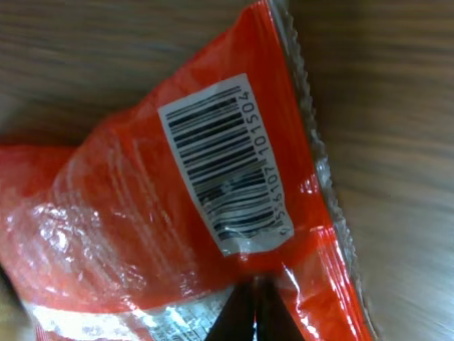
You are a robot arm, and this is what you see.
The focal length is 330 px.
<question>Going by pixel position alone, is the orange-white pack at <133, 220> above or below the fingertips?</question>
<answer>above</answer>
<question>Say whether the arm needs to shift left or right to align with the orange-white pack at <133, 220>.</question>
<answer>left</answer>
